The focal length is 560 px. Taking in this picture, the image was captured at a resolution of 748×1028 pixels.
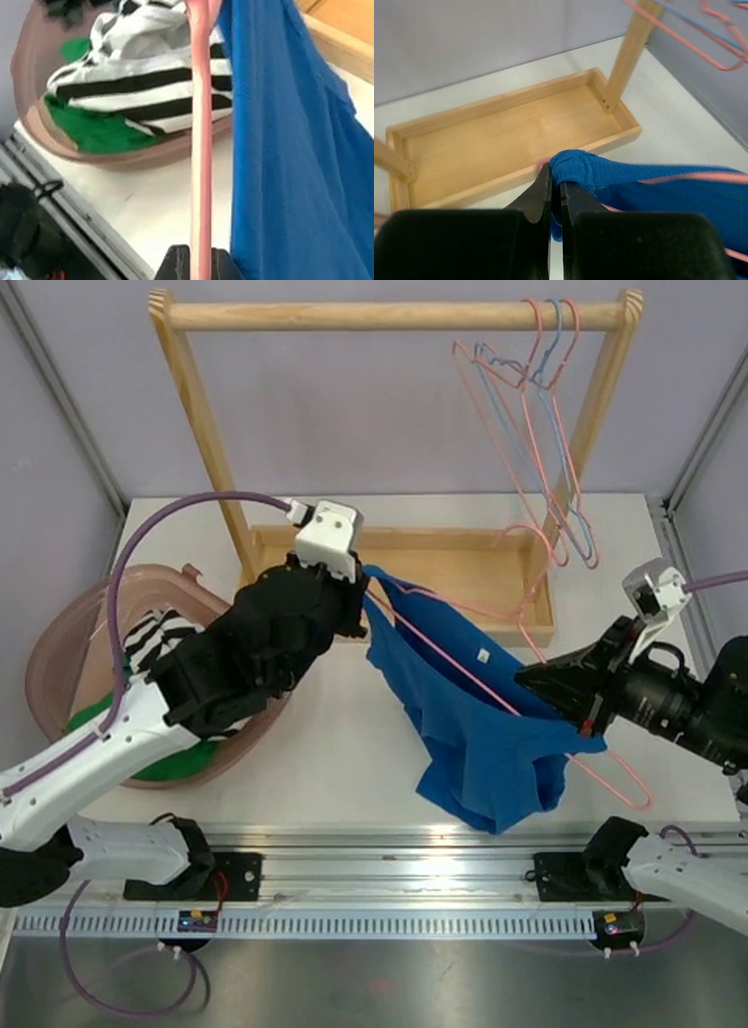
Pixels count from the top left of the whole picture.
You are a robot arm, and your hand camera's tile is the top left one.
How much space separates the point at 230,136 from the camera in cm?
65.9

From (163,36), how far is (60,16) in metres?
0.398

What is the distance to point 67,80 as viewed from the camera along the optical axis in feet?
2.169

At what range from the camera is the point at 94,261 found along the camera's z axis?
2.223 feet

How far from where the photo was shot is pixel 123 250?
26.63 inches

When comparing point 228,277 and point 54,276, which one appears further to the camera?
point 54,276

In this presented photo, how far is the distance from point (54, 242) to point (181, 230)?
0.158m

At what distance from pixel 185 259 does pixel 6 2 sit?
0.806 meters

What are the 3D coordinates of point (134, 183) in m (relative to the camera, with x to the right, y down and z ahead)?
(-0.067, 0.057, 0.726)

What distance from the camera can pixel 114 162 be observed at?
0.682 meters

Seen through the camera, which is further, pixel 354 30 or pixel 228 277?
pixel 354 30

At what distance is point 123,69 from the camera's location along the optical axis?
65.0cm

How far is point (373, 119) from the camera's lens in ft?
2.067

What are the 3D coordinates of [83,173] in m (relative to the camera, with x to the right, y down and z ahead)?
(-0.142, 0.047, 0.775)

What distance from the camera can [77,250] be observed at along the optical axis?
27.33 inches

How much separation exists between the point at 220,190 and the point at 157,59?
0.169 meters
